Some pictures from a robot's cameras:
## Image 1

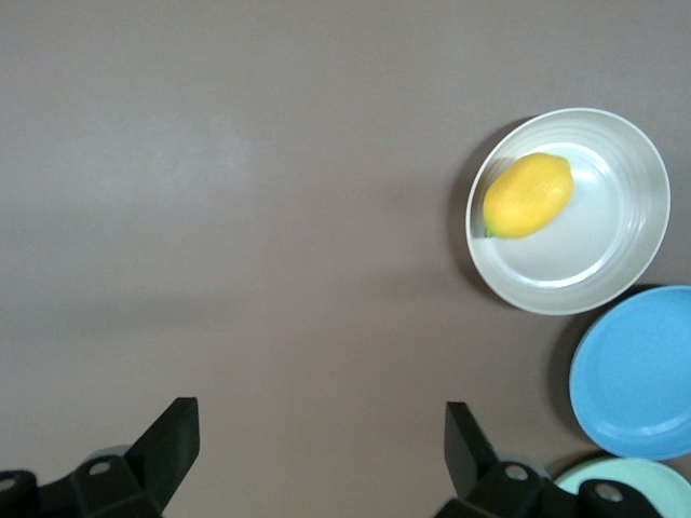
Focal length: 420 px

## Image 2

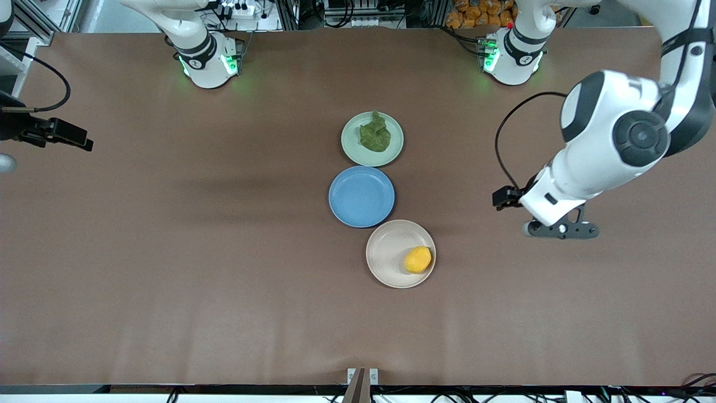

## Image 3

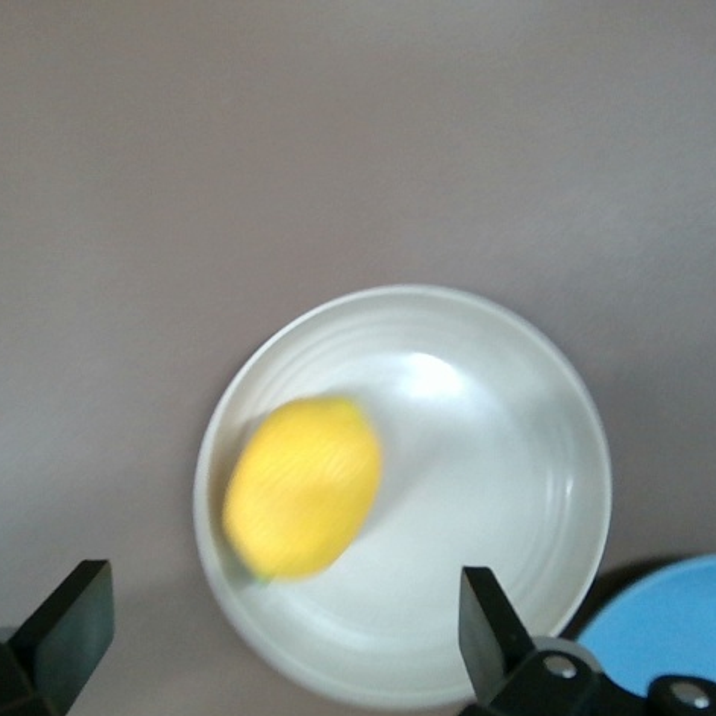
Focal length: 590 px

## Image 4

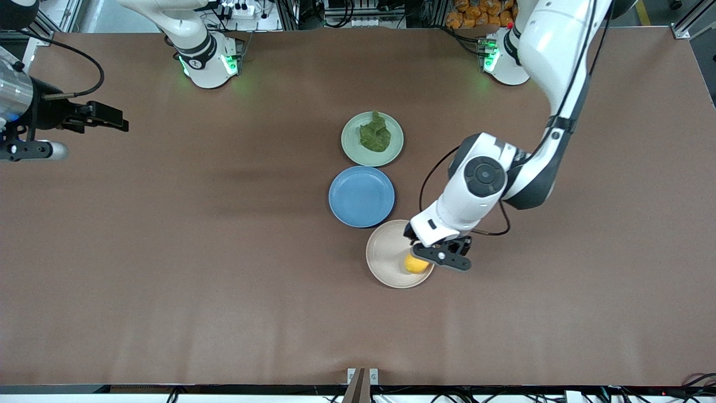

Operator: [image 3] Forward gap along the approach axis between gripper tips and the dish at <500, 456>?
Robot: The along-axis distance from the fingertips to the dish at <500, 456> works out to 134 mm.
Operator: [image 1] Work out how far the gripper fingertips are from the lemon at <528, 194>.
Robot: The straight-line distance between the gripper tips and the lemon at <528, 194> is 284 mm.
